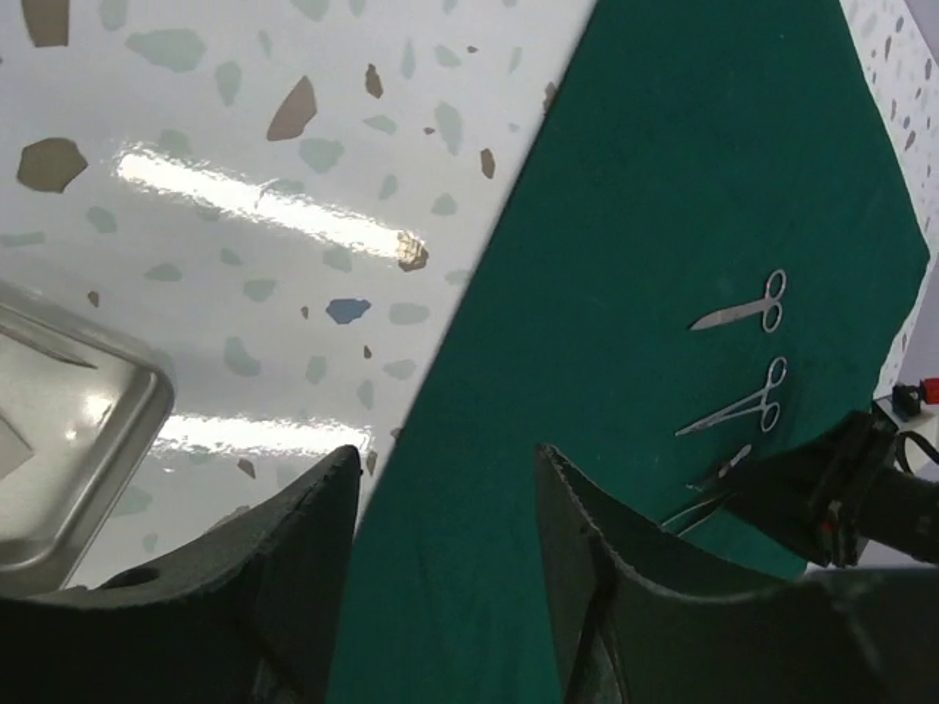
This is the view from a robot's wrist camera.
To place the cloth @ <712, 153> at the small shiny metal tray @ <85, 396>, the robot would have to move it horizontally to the left in the image.
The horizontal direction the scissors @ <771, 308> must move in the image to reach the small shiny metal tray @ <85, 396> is left.
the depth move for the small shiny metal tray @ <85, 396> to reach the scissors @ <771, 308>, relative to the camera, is farther
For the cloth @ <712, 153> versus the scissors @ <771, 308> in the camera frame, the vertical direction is up.
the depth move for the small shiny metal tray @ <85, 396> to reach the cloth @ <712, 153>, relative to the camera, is farther
